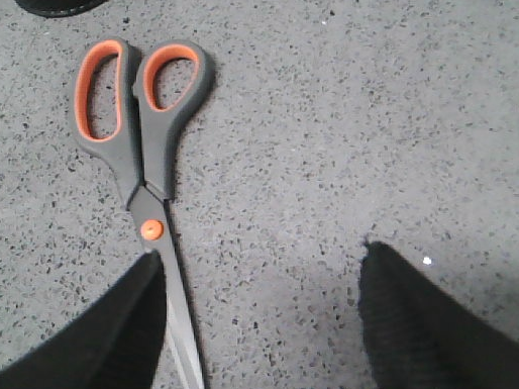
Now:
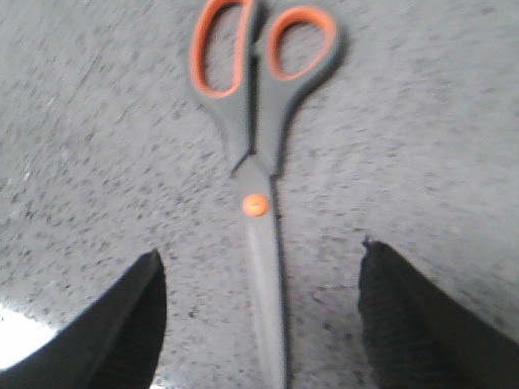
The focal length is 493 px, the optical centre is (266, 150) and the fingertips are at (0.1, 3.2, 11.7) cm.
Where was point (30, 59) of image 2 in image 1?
out of view
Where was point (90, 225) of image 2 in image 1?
[2, 292]
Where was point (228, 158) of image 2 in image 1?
[122, 194]
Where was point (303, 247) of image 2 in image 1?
[204, 256]
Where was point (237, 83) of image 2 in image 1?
[120, 124]
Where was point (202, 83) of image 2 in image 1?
[90, 133]
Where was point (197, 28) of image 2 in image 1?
[78, 85]
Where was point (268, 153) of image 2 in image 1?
[158, 181]
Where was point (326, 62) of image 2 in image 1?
[197, 87]
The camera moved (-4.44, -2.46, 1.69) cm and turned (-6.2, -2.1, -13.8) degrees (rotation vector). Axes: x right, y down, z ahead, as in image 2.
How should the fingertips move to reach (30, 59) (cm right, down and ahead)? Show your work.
Match in image 1: out of view, so can't triangulate
Depth ≈ 26.5 cm
Right of the camera ≈ -12.5 cm
Down from the camera ≈ -4.8 cm
Offset = (right, down, depth) - fingertips = (-12.5, -4.8, 26.5) - (0.1, 3.2, 11.7) = (-12.6, -8.0, 14.8) cm
Would closing now pinch that exact spot? no
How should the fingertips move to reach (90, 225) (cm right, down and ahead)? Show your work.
Match in image 1: (2, 292)
Lens distortion: small
Corrected for the turn = (2, 292) rotated by (6.2, 2.1, 13.8) degrees = (10, 172)
Shift in x = 10 - 90 = -80 px
Pixels from centre = 10 - 266 = -256 px
Depth = (focal length * move right - pixels from centre * move ahead) / shift = (493 * (-4.44) - (-256) * 1.69) / (-80) = (-2188.92 - (-432.64)) / (-80) = -1756.28 / (-80) = 22.0 cm
Right of the camera = (x - centre x) * depth / focal length = (90 - 266) * 22.0 / 493 = -7.9 cm
Down from the camera = (y - centre y) * depth / focal length = (225 - 150) * 22.0 / 493 = 3.3 cm
Offset = (right, down, depth) - fingertips = (-7.9, 3.3, 22.0) - (0.1, 3.2, 11.7) = (-8.0, 0.1, 10.3) cm
Would closing now pinch that exact spot? no
